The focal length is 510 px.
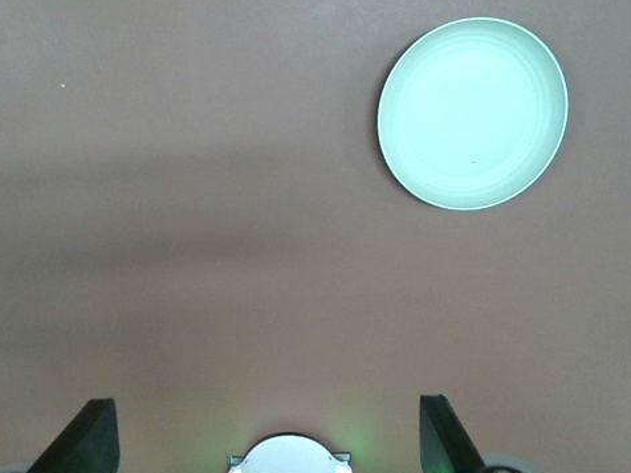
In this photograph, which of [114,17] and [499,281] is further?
[499,281]

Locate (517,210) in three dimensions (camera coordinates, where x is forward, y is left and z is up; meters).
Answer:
(0.666, -0.260, 0.035)

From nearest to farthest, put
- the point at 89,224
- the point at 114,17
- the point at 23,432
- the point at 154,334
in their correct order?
the point at 114,17
the point at 89,224
the point at 154,334
the point at 23,432

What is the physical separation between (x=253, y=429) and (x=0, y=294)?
403 millimetres

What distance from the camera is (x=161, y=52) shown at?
1.940 ft

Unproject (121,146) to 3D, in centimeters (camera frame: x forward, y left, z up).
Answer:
(62.5, 24.1, 11.2)

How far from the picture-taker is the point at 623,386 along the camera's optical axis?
29.79 inches

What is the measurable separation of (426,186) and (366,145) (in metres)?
0.090

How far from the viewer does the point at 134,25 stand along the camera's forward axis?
1.905ft

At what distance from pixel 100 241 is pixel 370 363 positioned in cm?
40.5

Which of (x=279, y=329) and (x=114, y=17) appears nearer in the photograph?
(x=114, y=17)

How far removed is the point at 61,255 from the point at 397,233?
1.452 feet

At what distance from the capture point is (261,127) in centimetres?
62.3

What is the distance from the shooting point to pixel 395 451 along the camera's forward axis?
0.784m

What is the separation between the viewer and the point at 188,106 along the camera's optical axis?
2.008 feet

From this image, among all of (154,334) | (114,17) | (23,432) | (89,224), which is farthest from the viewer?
(23,432)

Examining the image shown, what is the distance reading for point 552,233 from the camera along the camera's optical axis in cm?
67.8

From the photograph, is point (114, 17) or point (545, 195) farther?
point (545, 195)

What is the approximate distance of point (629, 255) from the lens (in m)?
0.690

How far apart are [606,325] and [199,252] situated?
0.569 meters

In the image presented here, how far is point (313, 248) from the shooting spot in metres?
0.675

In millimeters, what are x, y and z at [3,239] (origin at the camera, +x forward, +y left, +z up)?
(659, 410, -3)

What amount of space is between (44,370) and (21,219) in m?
0.225
